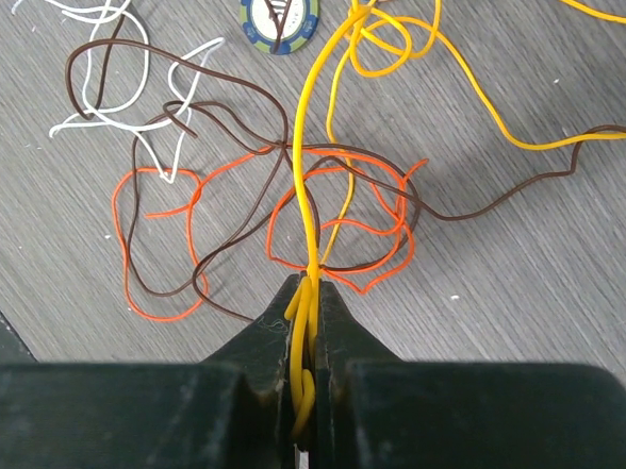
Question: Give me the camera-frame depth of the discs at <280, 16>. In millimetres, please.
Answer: About 219 millimetres

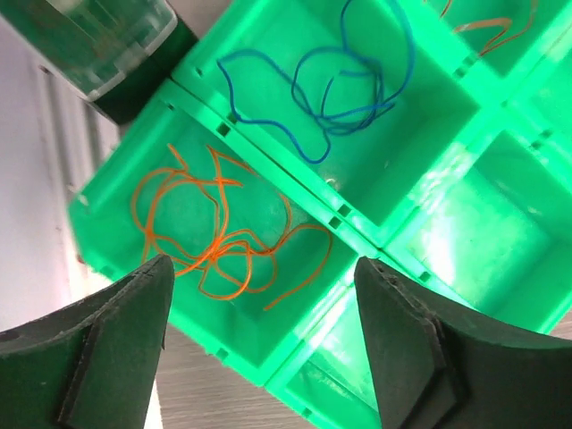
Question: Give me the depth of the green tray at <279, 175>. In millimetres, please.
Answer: About 236 millimetres

